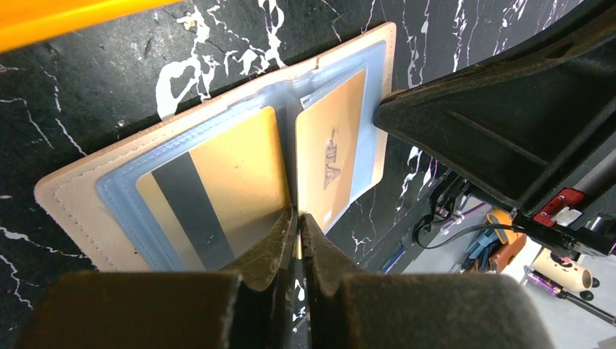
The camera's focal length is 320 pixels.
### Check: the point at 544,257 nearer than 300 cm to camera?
Yes

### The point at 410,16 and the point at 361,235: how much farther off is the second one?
8.6 cm

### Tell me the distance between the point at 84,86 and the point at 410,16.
15.5 cm

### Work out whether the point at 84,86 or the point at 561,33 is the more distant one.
The point at 561,33

